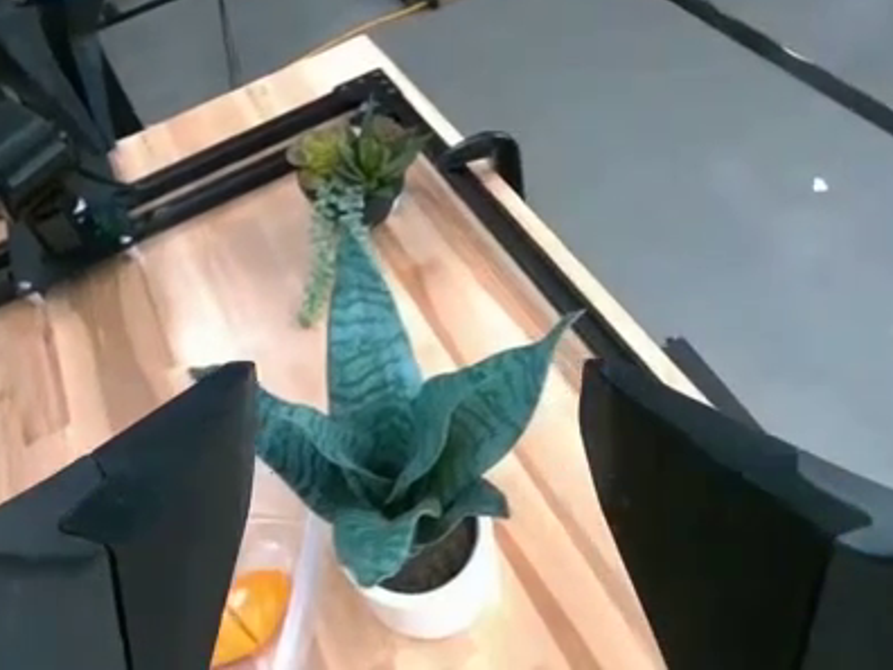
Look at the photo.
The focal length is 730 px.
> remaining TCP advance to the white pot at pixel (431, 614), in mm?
231 mm.
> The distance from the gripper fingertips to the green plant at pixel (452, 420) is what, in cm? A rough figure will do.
24 cm.
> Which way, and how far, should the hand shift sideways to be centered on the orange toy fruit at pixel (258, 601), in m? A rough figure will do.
0.08 m to the left.
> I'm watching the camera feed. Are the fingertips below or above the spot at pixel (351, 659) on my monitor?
Above.
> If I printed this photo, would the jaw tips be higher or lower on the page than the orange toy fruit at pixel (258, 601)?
Higher.
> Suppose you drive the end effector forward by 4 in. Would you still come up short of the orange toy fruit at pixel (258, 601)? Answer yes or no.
Yes.
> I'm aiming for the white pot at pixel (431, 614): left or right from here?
Right.
